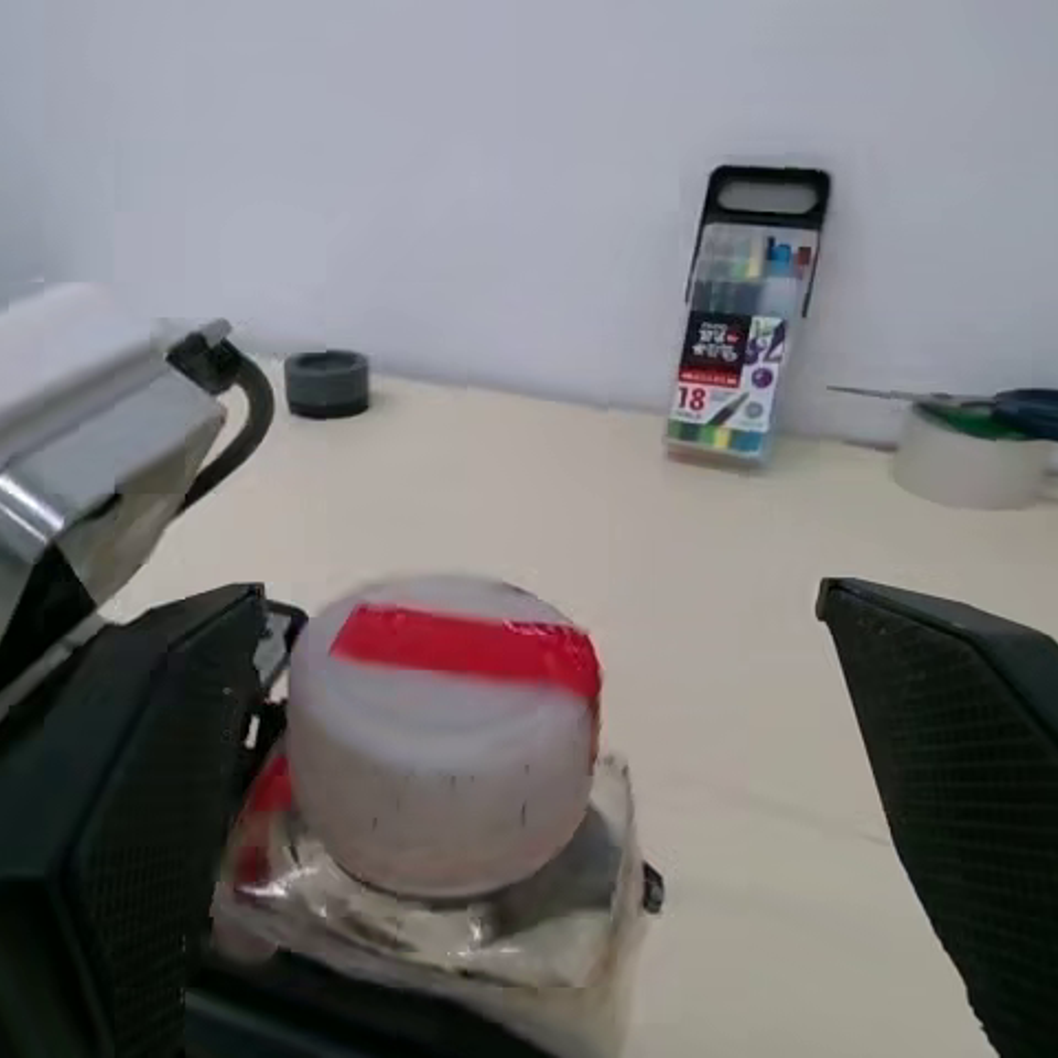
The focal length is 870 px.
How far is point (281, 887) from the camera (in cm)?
11.0
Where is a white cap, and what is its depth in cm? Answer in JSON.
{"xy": [439, 783], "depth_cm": 9.7}
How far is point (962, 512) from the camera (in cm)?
53.6
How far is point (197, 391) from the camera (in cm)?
12.4
